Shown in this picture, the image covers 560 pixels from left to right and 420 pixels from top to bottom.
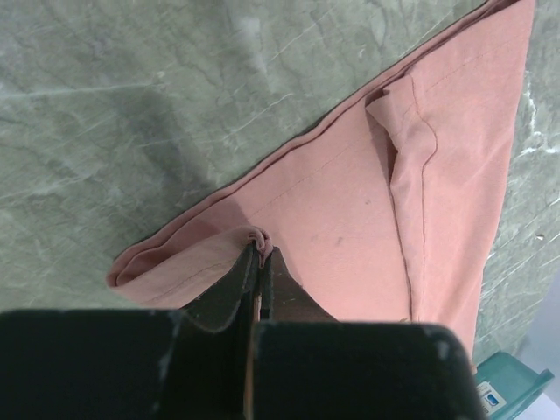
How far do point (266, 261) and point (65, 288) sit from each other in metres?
0.105

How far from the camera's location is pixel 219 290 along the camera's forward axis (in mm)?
93

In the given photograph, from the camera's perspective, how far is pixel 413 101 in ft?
0.607

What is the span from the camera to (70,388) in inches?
1.17

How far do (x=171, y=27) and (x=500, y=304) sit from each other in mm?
577

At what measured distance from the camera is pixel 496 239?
0.361 metres

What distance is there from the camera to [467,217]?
0.291 m

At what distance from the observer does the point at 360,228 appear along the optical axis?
0.781 ft

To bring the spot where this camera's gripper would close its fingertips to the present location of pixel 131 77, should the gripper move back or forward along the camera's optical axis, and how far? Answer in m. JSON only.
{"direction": "back", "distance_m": 0.026}

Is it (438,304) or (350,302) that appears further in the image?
(438,304)

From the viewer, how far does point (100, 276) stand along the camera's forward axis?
6.49 inches

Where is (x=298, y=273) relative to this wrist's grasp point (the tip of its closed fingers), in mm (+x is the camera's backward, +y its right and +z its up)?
(-87, 20, -25)

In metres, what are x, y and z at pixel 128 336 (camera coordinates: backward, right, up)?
(-0.033, -0.014, -0.012)

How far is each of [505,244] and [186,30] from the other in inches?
15.81

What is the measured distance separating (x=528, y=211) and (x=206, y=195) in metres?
0.358

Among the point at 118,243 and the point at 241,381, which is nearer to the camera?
the point at 241,381

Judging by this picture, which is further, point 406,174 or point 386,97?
point 406,174

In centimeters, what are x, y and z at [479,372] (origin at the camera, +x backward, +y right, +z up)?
(-67.8, 40.1, -32.1)

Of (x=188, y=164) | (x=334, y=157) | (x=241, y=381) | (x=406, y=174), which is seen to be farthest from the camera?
(x=406, y=174)

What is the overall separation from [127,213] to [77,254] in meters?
0.029

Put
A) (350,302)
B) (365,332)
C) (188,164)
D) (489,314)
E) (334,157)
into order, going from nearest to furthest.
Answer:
(365,332) → (188,164) → (334,157) → (350,302) → (489,314)

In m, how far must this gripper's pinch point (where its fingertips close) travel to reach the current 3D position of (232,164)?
0.046

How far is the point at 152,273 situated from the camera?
166 mm

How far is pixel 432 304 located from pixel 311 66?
1.015 feet

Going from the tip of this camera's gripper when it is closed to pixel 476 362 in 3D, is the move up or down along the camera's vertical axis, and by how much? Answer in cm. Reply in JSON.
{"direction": "down", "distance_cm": 27.6}

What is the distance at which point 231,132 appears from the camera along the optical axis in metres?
0.154

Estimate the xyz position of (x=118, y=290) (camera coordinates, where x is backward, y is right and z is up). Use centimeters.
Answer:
(-16.8, -7.9, -3.9)
